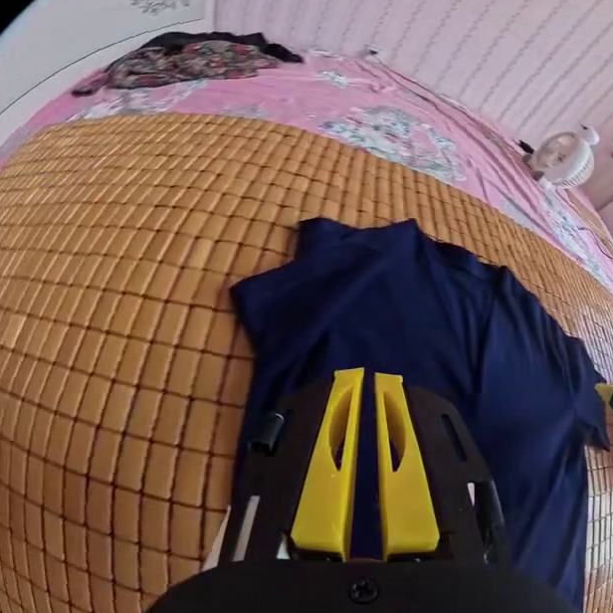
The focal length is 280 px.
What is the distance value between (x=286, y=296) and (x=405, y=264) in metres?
0.140

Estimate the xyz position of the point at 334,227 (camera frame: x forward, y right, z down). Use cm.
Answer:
(29.4, 2.7, -8.3)

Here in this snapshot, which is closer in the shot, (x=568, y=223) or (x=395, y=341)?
(x=395, y=341)

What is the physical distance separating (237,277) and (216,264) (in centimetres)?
2.5

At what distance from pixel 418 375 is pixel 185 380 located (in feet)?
0.637

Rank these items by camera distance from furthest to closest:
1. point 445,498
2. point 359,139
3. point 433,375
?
point 359,139 > point 433,375 > point 445,498

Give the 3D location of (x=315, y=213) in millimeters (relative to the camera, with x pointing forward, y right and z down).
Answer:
(323, 8, -107)

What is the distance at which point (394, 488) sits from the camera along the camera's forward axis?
0.199 feet

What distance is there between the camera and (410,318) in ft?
0.860

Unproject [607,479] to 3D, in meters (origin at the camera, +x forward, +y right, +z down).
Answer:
(0.187, 0.423, 0.227)

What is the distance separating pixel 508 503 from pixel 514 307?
0.248 m

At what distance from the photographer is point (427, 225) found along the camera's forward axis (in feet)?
1.190

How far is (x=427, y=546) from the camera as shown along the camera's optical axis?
44 millimetres

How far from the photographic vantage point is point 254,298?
237 mm

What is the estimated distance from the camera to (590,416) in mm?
239

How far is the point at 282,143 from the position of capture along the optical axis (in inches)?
15.92

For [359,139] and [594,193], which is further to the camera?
[594,193]

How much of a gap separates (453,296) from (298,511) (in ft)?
0.993

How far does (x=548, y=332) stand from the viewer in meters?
0.301

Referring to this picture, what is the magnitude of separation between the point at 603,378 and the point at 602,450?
14.3 centimetres

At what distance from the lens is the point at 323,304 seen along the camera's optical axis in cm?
24.3

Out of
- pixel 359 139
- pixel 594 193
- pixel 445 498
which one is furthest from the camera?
pixel 594 193

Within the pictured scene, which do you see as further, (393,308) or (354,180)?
(354,180)
